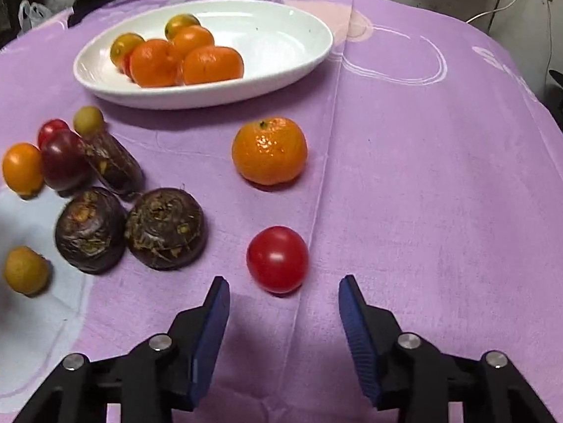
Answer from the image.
**Question:** With the gripper opened to 0.012m, will the red cherry tomato seen at 277,259 fit between the fingers? True or false?
**Answer:** False

**Question:** With the gripper opened to 0.1m, will the mandarin seen at 270,151 fit between the fingers? True or false?
**Answer:** True

**Question:** Depth-wise, which is further back, the white oval plate seen at 290,47 or the mandarin seen at 270,151?
**Answer:** The white oval plate

**Question:** please estimate depth for the red cherry tomato seen at 277,259
**Answer:** 0.126m

